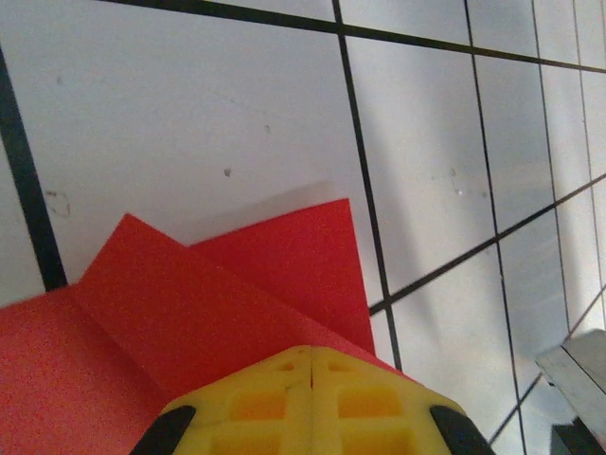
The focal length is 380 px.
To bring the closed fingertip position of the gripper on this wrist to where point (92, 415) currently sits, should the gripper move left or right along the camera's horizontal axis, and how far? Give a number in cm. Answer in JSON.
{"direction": "left", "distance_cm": 4.4}

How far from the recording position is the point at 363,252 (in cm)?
13.4

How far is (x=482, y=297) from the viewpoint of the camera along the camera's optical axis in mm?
191

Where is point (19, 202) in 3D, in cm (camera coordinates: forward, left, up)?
(7.2, 5.5, 0.5)

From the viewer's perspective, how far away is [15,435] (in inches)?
2.73

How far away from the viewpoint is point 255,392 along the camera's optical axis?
0.235 feet

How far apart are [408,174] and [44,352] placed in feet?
0.433

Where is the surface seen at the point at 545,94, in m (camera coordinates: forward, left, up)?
(0.261, -0.172, 0.095)

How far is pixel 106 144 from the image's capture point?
0.268 ft

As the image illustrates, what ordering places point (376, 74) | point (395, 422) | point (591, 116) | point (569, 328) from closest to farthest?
1. point (395, 422)
2. point (376, 74)
3. point (569, 328)
4. point (591, 116)

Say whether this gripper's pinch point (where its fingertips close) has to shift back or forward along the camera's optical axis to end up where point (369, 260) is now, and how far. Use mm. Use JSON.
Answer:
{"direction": "forward", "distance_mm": 43}

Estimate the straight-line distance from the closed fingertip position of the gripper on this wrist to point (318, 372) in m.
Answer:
0.018

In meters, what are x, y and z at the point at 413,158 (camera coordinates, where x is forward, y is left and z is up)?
(0.155, -0.047, 0.029)

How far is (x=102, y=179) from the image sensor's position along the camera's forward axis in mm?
81

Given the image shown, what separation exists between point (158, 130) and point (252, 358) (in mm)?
58

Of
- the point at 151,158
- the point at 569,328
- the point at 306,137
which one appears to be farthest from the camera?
the point at 569,328

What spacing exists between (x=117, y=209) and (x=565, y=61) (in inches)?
13.74

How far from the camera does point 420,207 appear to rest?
15.8 centimetres

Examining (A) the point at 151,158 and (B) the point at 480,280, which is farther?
(B) the point at 480,280

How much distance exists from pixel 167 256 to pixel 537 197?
0.814 ft

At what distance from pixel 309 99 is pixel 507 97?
0.520 ft

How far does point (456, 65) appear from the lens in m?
0.181

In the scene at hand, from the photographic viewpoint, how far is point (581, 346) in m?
0.117

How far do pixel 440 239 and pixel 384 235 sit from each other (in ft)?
0.130

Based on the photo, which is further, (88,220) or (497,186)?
(497,186)

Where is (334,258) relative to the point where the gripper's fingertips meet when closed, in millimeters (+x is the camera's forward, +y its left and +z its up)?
(27, -9, 25)

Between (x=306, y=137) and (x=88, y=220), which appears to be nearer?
(x=88, y=220)
